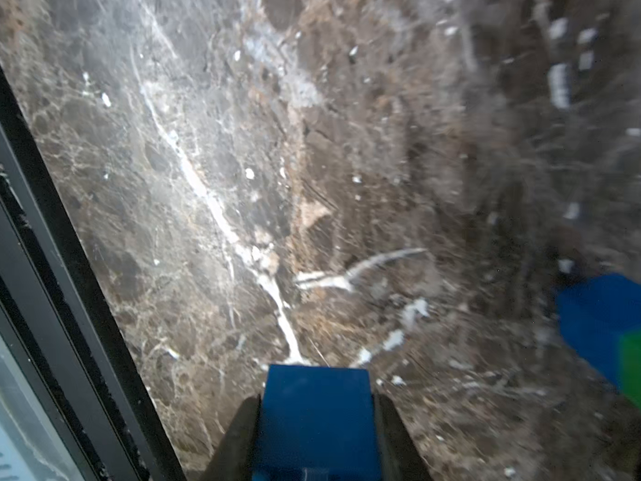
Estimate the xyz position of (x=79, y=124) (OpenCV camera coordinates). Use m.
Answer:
(-0.115, -0.052, 0.143)

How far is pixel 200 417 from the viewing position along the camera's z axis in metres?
0.205

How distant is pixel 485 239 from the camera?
0.551ft

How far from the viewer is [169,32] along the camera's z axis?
0.131 meters

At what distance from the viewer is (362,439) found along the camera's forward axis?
0.263 feet

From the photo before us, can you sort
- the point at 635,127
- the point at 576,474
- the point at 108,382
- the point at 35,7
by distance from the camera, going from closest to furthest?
1. the point at 35,7
2. the point at 635,127
3. the point at 108,382
4. the point at 576,474

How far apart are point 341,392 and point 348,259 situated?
86 millimetres

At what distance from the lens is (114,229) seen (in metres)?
0.161

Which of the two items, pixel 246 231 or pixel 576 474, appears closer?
pixel 246 231

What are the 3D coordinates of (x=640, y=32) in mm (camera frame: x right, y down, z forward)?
(138, -84, 137)

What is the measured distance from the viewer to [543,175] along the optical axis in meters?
0.157

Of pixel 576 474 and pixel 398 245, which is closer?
pixel 398 245

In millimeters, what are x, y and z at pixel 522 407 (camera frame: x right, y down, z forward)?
(131, 101, 208)

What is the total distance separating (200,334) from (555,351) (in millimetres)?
214

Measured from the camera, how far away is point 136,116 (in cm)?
14.2

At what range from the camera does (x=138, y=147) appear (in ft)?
0.483

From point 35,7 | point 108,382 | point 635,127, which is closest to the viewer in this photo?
point 35,7

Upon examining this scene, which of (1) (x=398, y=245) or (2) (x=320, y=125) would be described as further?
(1) (x=398, y=245)

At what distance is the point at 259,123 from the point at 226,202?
0.040 m

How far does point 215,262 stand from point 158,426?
12.6cm

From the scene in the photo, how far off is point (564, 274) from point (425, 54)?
13.4 centimetres

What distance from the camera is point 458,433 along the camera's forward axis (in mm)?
215
